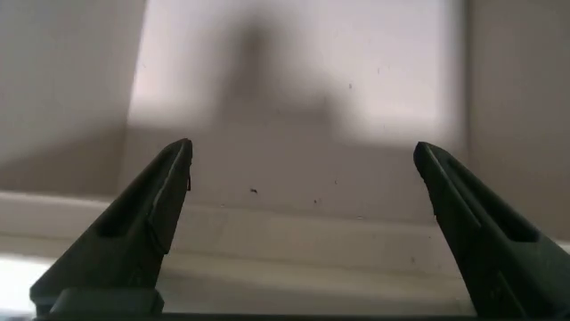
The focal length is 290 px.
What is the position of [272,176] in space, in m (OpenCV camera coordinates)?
(-0.011, 0.016, 0.286)

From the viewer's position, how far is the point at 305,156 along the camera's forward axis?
0.285 m

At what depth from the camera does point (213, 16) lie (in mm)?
296

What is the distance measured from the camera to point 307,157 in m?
0.284

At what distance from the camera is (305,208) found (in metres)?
0.281

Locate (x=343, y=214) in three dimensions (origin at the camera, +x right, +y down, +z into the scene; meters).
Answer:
(0.056, 0.051, 0.275)

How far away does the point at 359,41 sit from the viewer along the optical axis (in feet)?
0.946

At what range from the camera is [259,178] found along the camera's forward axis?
0.286 meters

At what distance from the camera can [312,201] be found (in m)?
0.281

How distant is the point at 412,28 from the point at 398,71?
45 mm

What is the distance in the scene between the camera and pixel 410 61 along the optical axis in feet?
0.926

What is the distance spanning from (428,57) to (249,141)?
19.0cm

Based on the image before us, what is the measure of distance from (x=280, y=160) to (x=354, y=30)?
0.149m

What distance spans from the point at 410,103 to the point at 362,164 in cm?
7.4

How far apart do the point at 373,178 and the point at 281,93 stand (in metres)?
0.119

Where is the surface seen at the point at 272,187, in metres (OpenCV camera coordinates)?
(-0.010, 0.027, 0.285)

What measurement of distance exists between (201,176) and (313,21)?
0.190 m

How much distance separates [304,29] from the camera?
292 millimetres
